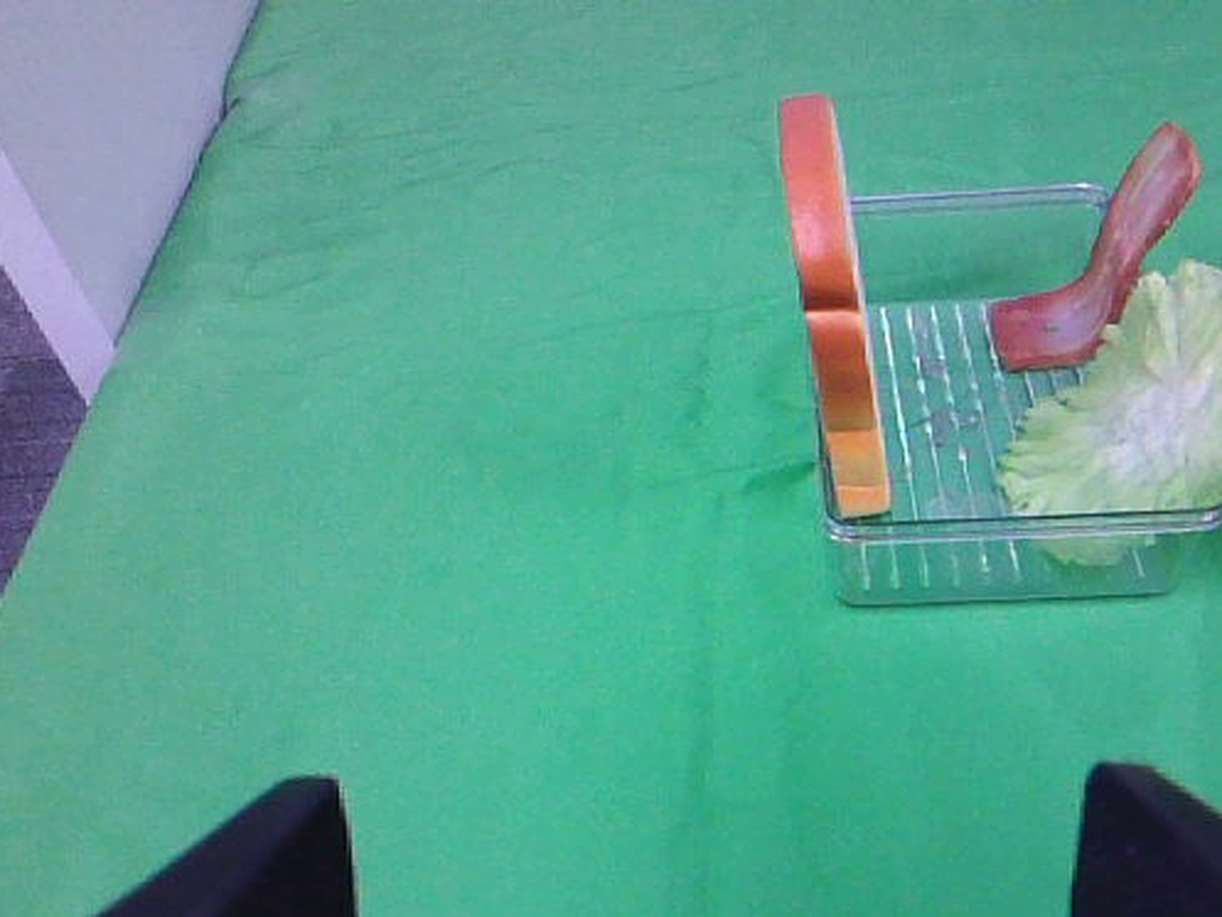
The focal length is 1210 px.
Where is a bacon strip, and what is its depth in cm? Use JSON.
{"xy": [1043, 330], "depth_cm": 52.9}
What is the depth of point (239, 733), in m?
0.422
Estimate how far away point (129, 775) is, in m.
0.414
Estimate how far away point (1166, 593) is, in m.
0.440
